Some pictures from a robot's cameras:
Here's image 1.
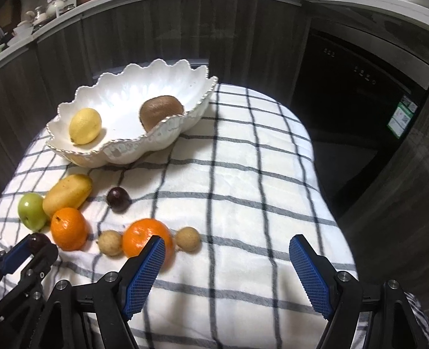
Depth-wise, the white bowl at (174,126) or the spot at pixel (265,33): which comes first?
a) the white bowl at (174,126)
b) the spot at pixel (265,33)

a) the white bowl at (174,126)

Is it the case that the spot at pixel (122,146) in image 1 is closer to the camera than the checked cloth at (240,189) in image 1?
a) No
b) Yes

b) Yes

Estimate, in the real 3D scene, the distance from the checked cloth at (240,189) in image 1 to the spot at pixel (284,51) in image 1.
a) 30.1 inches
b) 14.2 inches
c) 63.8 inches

a) 30.1 inches

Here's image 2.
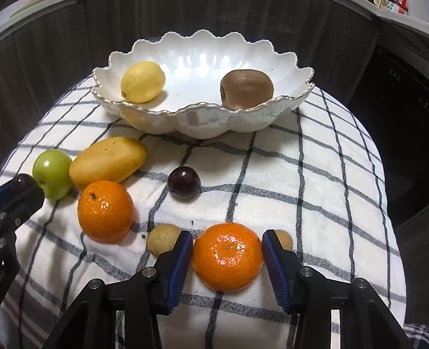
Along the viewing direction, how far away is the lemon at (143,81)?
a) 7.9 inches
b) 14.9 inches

a) 7.9 inches

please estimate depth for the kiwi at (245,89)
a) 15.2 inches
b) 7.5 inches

b) 7.5 inches

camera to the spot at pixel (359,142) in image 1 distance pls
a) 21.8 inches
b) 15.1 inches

b) 15.1 inches

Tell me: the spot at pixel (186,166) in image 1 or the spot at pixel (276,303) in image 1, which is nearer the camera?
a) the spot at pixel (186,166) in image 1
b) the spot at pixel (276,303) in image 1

b) the spot at pixel (276,303) in image 1

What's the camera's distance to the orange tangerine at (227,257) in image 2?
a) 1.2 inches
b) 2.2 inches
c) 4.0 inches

c) 4.0 inches

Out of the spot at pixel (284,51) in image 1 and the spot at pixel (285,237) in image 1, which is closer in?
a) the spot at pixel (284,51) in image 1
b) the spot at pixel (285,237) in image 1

b) the spot at pixel (285,237) in image 1

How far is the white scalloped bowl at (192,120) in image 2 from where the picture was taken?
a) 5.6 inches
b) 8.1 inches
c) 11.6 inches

a) 5.6 inches

